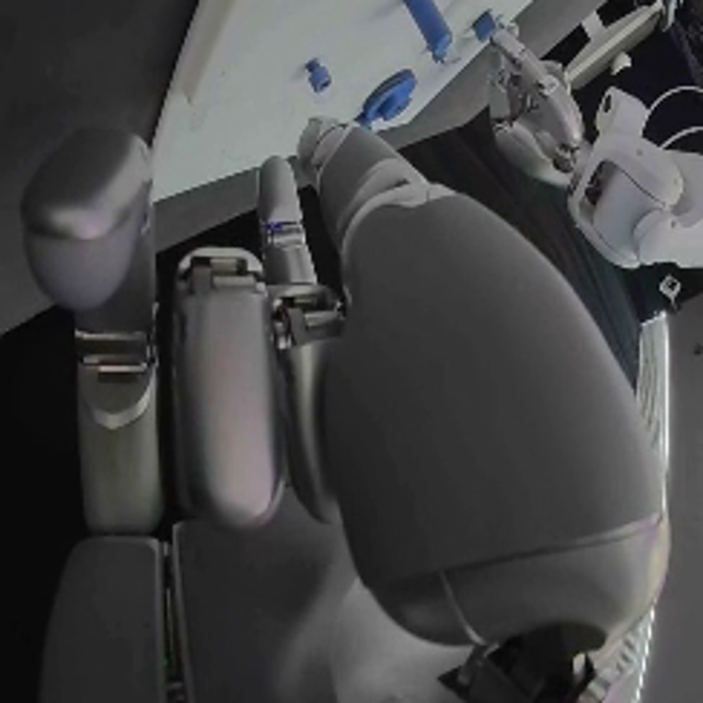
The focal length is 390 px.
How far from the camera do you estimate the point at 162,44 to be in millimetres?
147

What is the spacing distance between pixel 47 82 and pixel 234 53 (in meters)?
0.089

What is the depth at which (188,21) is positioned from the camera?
146mm

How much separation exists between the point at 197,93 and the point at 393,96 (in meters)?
0.233

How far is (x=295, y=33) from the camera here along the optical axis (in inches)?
6.57

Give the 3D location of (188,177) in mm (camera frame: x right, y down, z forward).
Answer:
(-126, -101, 265)

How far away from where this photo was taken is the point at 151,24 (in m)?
0.133

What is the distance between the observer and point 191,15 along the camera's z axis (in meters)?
0.143

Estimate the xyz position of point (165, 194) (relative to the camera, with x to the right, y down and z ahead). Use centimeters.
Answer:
(-14.5, -9.1, 26.8)

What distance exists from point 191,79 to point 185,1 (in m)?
0.032

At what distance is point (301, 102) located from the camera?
10.46 inches

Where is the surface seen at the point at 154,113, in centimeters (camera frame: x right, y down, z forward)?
(-11.7, -10.4, 18.8)

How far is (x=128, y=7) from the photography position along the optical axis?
0.382ft

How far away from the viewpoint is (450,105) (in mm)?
587

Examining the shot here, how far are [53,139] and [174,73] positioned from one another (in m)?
0.072

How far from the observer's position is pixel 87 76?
0.133m

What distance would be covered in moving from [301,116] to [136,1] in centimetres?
18.2
